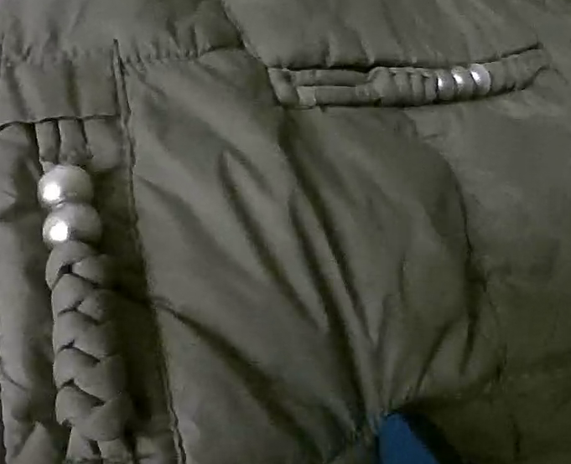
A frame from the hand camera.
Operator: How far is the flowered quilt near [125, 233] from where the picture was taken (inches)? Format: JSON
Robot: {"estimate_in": null}
Operator: Point to the olive puffer jacket, then give the depth in inches. Format: JSON
Robot: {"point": [327, 209], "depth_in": 4.4}
Operator: How far would I have to move to get from pixel [75, 439] to pixel [120, 421] in a straight line (inches)? Format: JSON
Robot: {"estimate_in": 0.3}
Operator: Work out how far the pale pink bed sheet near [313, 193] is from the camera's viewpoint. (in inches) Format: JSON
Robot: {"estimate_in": null}
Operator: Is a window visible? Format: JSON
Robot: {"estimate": false}
Operator: Calculate the distance from pixel [482, 377] to pixel [231, 105]. (in inches) Format: JSON
Robot: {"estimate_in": 3.4}
